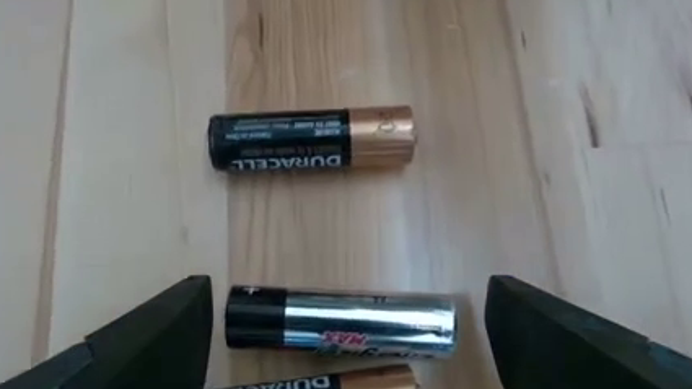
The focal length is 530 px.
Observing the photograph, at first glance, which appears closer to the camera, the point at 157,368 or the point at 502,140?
the point at 157,368

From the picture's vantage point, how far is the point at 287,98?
0.459ft

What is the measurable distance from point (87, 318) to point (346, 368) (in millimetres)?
63

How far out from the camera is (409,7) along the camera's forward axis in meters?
0.149

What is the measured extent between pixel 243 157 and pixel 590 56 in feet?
0.313

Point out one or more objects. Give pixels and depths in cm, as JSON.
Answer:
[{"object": "silver battery", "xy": [339, 319], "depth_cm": 11.2}, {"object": "worktop", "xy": [683, 108], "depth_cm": 14.3}]

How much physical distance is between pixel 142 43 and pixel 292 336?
90 mm

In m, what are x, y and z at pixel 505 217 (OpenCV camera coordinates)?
(0.039, 0.006, 0.133)

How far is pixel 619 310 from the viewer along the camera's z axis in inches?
5.02

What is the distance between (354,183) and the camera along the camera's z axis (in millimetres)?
134

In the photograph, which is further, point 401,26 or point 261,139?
point 401,26

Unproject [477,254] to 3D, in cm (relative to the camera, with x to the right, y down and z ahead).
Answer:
(3.1, 1.5, 13.0)

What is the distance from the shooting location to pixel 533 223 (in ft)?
0.435

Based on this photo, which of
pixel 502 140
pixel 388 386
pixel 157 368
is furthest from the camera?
pixel 502 140

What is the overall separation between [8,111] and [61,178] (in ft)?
0.084

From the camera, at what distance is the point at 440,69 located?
0.472 ft

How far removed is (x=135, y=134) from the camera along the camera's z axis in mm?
135

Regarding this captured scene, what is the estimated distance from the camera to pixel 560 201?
0.442 ft
